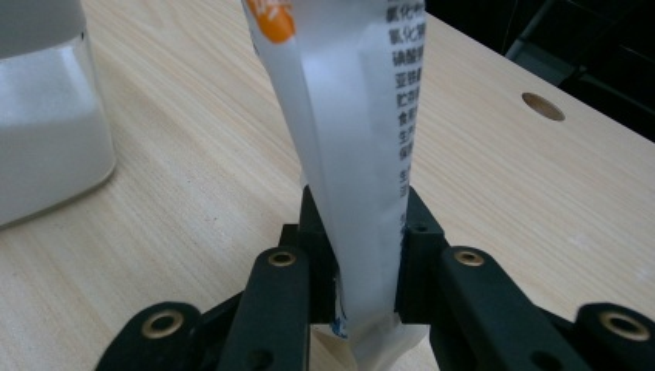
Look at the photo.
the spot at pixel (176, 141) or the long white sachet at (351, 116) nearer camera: the long white sachet at (351, 116)
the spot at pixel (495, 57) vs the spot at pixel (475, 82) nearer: the spot at pixel (475, 82)
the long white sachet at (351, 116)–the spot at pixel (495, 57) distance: 44.2 cm
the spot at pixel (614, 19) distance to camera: 121.1 cm
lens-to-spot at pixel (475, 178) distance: 23.2 cm
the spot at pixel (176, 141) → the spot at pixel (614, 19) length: 162.9 cm
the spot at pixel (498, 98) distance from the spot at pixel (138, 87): 31.9 cm
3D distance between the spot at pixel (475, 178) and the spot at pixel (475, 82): 16.1 cm
